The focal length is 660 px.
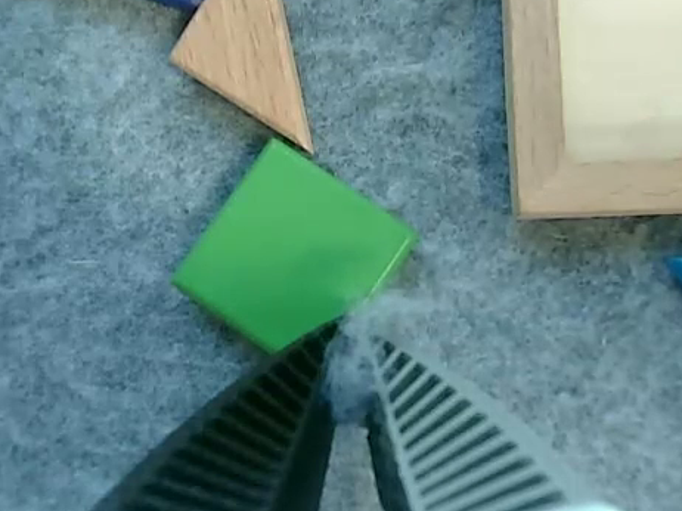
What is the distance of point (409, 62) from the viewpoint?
0.458ft

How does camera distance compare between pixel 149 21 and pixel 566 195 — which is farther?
pixel 149 21

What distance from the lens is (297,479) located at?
3.75 inches

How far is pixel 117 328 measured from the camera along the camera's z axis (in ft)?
0.469

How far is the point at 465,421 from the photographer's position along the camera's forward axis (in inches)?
3.65

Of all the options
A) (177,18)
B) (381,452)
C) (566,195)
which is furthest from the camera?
(177,18)

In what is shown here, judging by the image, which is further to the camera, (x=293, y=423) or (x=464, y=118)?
(x=464, y=118)

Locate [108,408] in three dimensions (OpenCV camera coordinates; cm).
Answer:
(-4.8, 3.2, 14.2)

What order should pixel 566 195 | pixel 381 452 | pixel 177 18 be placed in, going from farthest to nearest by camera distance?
pixel 177 18
pixel 566 195
pixel 381 452

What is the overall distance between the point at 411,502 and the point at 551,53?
0.089 metres

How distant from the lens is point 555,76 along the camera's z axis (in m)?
0.127

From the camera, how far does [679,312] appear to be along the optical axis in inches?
5.11

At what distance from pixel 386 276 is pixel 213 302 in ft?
0.111

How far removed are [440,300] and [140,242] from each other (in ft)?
0.210

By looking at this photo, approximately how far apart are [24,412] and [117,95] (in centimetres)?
7.0

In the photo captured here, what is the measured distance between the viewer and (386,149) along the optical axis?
5.47 inches

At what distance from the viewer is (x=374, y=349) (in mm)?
112

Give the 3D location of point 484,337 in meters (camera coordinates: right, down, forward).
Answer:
(0.029, 0.017, 0.134)

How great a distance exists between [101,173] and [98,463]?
0.198 feet

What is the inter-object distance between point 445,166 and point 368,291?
0.104ft

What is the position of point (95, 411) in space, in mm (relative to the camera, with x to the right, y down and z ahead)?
(-51, 32, 143)

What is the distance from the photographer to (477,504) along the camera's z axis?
0.081m

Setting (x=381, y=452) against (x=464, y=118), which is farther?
(x=464, y=118)
